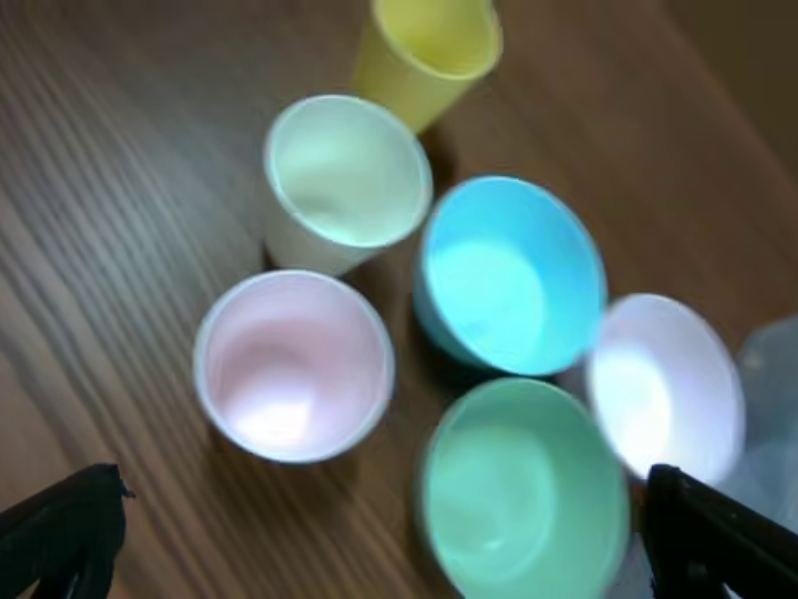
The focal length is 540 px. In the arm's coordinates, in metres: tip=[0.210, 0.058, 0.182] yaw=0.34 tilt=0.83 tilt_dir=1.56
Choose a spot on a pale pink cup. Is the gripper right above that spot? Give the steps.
Pale pink cup: at (291, 346)
Where the gripper would land: (246, 480)
Error right in the image ~ 0.015 m
Error up in the image ~ 0.068 m
Image right, in the arm's axes = (cos(yaw), sin(yaw)) = (cos(0.34), sin(0.34)) = (0.943, 0.333)
Image up, in the arm's axes = (-sin(yaw), cos(yaw)) = (-0.333, 0.943)
Move = error right * image right + error up * image up = 0.015 * (0.943, 0.333) + 0.068 * (-0.333, 0.943) = (-0.008, 0.069) m
New position = tip + move = (0.210, 0.058) + (-0.008, 0.069) = (0.202, 0.127) m
Distance to move = sqrt((-0.008)**2 + 0.069**2) = 0.069 m
Lined up (within 0.02 m)? 0.069 >= 0.02, so no
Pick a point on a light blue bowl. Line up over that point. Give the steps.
Light blue bowl: at (509, 293)
Where the gripper would land: (246, 480)
Error right in the image ~ 0.159 m
Error up in the image ~ 0.120 m
Image right, in the arm's axes = (cos(yaw), sin(yaw)) = (cos(0.34), sin(0.34)) = (0.943, 0.333)
Image up, in the arm's axes = (-sin(yaw), cos(yaw)) = (-0.333, 0.943)
Move = error right * image right + error up * image up = 0.159 * (0.943, 0.333) + 0.120 * (-0.333, 0.943) = (0.110, 0.166) m
New position = tip + move = (0.210, 0.058) + (0.110, 0.166) = (0.320, 0.224) m
Distance to move = sqrt(0.110**2 + 0.166**2) = 0.199 m
Already lined up (within 0.02 m)? 0.199 >= 0.02, so no
